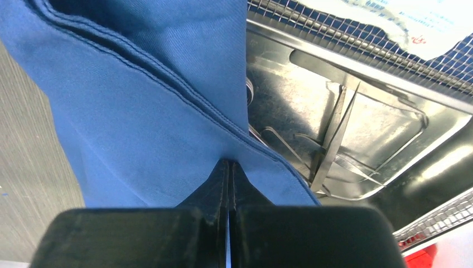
From the jaws, how far left or right is the blue cloth located at (133, 63), in millimeters?

left: 36 mm

For this image, determine the depth of the blue cloth located at (133, 63). (in millimeters)

about 93 mm

